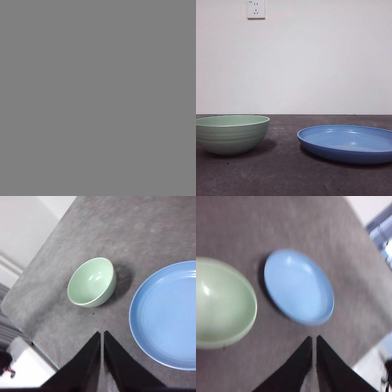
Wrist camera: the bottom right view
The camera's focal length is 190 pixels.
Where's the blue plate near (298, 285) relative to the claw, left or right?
left
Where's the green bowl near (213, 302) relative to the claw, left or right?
left
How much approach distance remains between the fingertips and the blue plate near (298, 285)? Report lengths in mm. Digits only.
346
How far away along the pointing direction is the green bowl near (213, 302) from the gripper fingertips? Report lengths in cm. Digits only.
18.7
